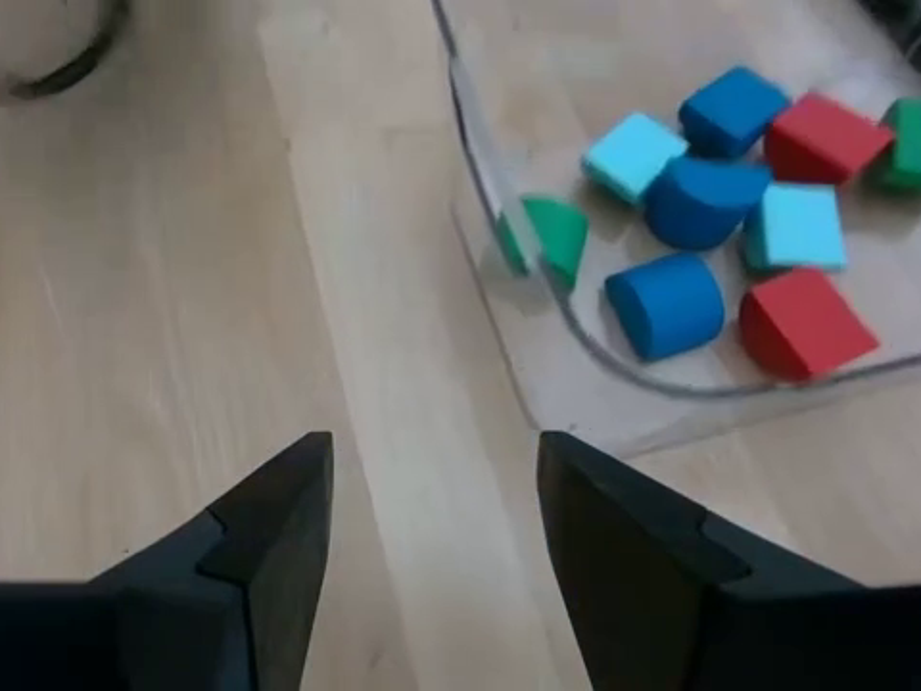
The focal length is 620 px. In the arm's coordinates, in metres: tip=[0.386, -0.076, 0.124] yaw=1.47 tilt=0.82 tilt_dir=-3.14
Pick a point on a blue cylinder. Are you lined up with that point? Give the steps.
Blue cylinder: pixel (705, 194)
Where the gripper would land if it went straight down: (445, 557)
Error right in the picture ≈ 0.106 m
Error up in the picture ≈ 0.127 m
Picture right, in the arm's axes = (cos(yaw), sin(yaw)) = (cos(1.47), sin(1.47)) = (0.101, 0.995)
Picture up, in the arm's axes = (-sin(yaw), cos(yaw)) = (-0.995, 0.101)
Move = error right * picture right + error up * picture up = 0.106 * (0.101, 0.995) + 0.127 * (-0.995, 0.101) = (-0.116, 0.118) m
Goal = tip + move = (0.386, -0.076) + (-0.116, 0.118) = (0.270, 0.042) m
Length of the move = sqrt((-0.116)^2 + 0.118^2) = 0.165 m
Lined up (within 0.02 m)? 0.165 >= 0.02, so no
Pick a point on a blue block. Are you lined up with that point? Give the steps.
Blue block: pixel (662, 294)
Where the gripper would land if it went straight down: (445, 557)
Error right in the picture ≈ 0.085 m
Error up in the picture ≈ 0.090 m
Picture right, in the arm's axes = (cos(yaw), sin(yaw)) = (cos(1.47), sin(1.47)) = (0.101, 0.995)
Picture up, in the arm's axes = (-sin(yaw), cos(yaw)) = (-0.995, 0.101)
Move = error right * picture right + error up * picture up = 0.085 * (0.101, 0.995) + 0.090 * (-0.995, 0.101) = (-0.081, 0.094) m
Goal = tip + move = (0.386, -0.076) + (-0.081, 0.094) = (0.305, 0.018) m
Length of the move = sqrt((-0.081)^2 + 0.094^2) = 0.124 m
Lined up (within 0.02 m)? 0.124 >= 0.02, so no
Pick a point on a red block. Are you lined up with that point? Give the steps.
Red block: pixel (806, 334)
Where the gripper would land if it went straight down: (445, 557)
Error right in the picture ≈ 0.132 m
Error up in the picture ≈ 0.072 m
Picture right, in the arm's axes = (cos(yaw), sin(yaw)) = (cos(1.47), sin(1.47)) = (0.101, 0.995)
Picture up, in the arm's axes = (-sin(yaw), cos(yaw)) = (-0.995, 0.101)
Move = error right * picture right + error up * picture up = 0.132 * (0.101, 0.995) + 0.072 * (-0.995, 0.101) = (-0.058, 0.139) m
Goal = tip + move = (0.386, -0.076) + (-0.058, 0.139) = (0.328, 0.063) m
Length of the move = sqrt((-0.058)^2 + 0.139^2) = 0.151 m
Lined up (within 0.02 m)? 0.151 >= 0.02, so no
